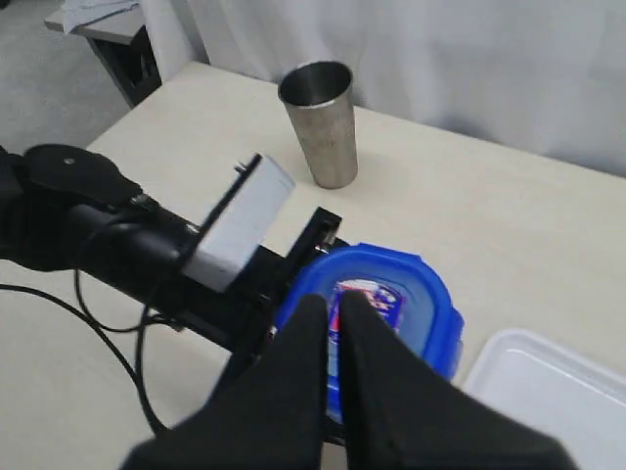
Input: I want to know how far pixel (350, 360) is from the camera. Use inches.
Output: Maybe 3.6 in.
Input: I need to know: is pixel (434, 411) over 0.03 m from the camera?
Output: yes
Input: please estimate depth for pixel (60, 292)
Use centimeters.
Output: Maybe 63.5 cm.
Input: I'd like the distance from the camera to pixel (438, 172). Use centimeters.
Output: It's about 64.3 cm away.
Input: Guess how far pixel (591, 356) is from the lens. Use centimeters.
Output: Roughly 45.7 cm.
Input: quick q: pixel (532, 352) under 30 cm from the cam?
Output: no
